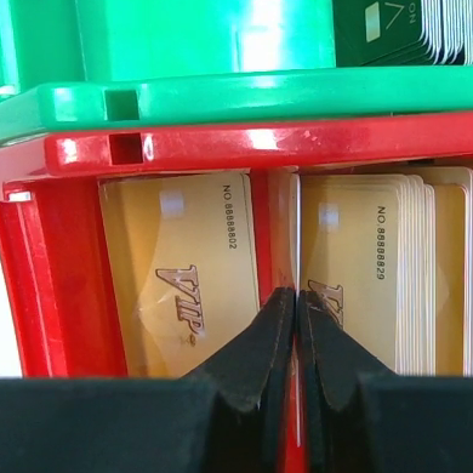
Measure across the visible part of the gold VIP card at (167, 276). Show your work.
Physical size ~ 5.4 cm
Endpoints: (114, 281), (255, 270)
Size in pixels = sqrt((255 - 114)**2 + (281 - 270)**2) = 141 px
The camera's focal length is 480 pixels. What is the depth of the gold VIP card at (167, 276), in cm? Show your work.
Depth = focal length * physical size / size in pixels = 480 * 5.4 / 141 = 18.4 cm
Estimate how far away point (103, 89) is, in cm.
10.4
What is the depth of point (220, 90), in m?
0.107
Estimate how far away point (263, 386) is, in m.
0.077
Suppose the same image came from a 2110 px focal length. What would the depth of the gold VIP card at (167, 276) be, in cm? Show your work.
Depth = focal length * physical size / size in pixels = 2110 * 5.4 / 141 = 80.8 cm
